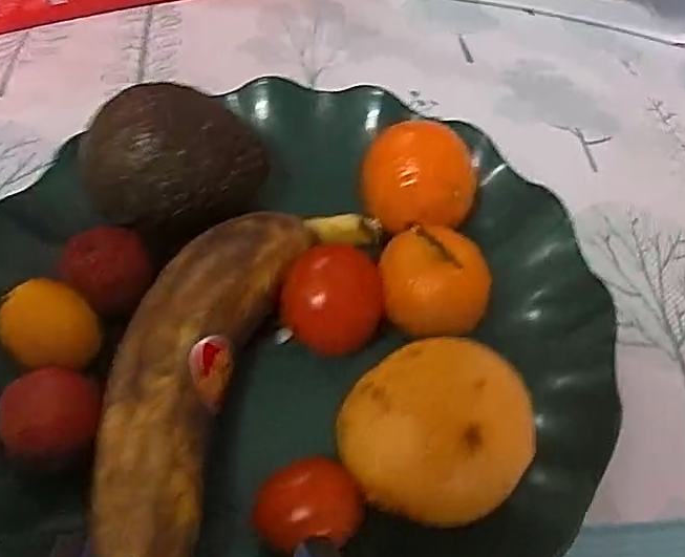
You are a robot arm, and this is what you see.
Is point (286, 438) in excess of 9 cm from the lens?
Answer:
yep
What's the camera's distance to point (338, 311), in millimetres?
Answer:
approx. 204 mm
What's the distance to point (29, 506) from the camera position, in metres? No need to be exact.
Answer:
approx. 0.17 m
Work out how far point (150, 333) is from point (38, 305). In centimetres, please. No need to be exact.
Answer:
approx. 4 cm
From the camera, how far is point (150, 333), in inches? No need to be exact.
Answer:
approx. 7 in
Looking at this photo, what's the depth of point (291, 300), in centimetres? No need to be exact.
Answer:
approx. 21 cm
